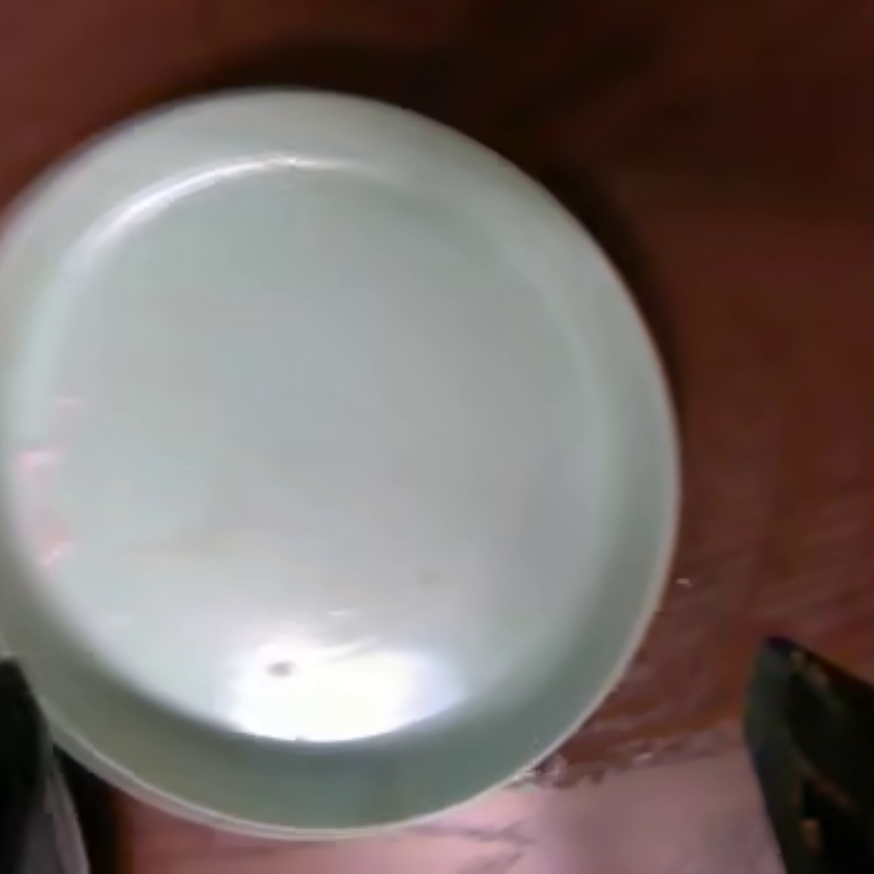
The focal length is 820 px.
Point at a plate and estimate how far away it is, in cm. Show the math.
Pixel: (301, 445)
Edge pixels: (51, 172), (549, 753)
Apparent span = √((549 - 51)² + (753 - 172)²) = 765 px
True span ≈ 19.1 cm
Distance from the camera = focal length · true span / apparent span = 820 · 19.1 / 765 = 20.5 cm
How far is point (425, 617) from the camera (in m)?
0.223
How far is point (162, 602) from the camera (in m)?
0.235
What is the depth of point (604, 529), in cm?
21.0
